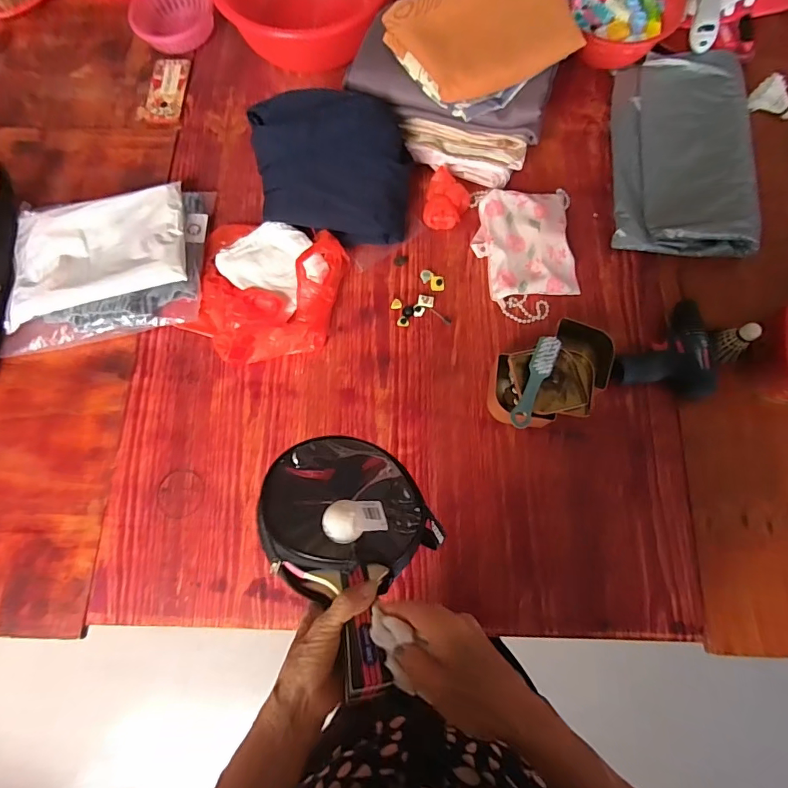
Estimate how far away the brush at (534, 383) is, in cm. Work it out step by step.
Edges: (552, 336), (517, 428)
Actual size parallel to the image plane ~ 14.3 cm
Apparent size = sqrt((552 - 517)**2 + (428 - 336)**2) = 98 px
Focal length ~ 450 px
Distance from the camera = focal length * actual size / apparent size = 450 * 14.3 / 98 = 65.7 cm
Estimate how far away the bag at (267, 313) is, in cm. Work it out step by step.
Edges: (179, 327), (329, 326)
Actual size parallel to the image plane ~ 25.2 cm
Apparent size = sqrt((329 - 179)**2 + (327 - 326)**2) = 150 px
Distance from the camera = focal length * actual size / apparent size = 450 * 25.2 / 150 = 75.6 cm
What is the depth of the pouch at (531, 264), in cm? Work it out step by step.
Edges: (524, 192), (524, 323)
Actual size parallel to the image plane ~ 22.8 cm
Apparent size = 323 - 192 = 131 px
Distance from the camera = focal length * actual size / apparent size = 450 * 22.8 / 131 = 78.3 cm
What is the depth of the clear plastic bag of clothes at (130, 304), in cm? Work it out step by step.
Edges: (8, 357), (212, 192)
Actual size parallel to the image plane ~ 45.1 cm
Apparent size = sqrt((212 - 8)**2 + (357 - 192)**2) = 262 px
Distance from the camera = focal length * actual size / apparent size = 450 * 45.1 / 262 = 77.5 cm
